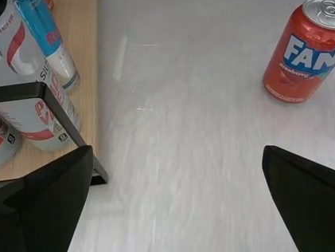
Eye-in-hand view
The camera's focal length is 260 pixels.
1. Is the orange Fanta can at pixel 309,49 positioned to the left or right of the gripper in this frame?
Right!
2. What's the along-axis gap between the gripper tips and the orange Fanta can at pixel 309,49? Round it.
0.17 meters along the approach axis.
